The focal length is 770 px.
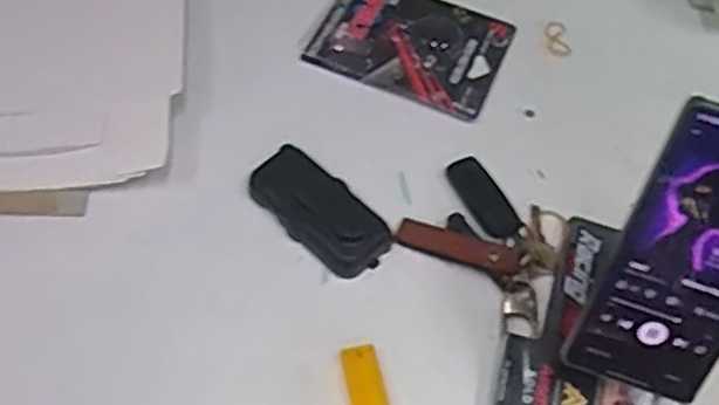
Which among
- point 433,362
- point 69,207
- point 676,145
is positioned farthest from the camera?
point 69,207

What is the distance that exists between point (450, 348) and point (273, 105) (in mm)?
229

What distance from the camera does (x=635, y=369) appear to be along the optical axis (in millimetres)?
427

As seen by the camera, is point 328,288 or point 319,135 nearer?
point 328,288

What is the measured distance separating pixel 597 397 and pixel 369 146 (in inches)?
9.48

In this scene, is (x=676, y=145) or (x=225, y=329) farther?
(x=225, y=329)

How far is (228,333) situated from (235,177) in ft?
0.380

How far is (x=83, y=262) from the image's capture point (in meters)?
0.522

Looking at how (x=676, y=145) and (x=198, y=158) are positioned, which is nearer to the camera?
(x=676, y=145)

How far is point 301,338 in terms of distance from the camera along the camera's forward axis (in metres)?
0.490

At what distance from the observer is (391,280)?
0.520 metres

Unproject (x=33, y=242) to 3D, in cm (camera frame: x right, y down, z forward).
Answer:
(-22.6, 2.8, 53.2)

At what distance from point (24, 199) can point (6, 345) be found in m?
0.107

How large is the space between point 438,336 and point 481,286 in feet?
0.160

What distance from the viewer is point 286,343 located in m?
0.490

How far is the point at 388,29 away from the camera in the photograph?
2.071 ft

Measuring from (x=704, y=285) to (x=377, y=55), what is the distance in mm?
321

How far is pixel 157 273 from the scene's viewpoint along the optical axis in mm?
515

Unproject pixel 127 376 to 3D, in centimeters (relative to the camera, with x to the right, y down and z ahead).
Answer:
(-14.5, 10.8, 47.8)

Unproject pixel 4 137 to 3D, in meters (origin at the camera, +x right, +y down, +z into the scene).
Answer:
(-0.260, -0.047, 0.561)

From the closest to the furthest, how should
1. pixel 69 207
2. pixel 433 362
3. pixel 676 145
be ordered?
pixel 676 145, pixel 433 362, pixel 69 207

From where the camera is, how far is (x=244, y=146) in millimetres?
563

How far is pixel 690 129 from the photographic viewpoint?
366mm
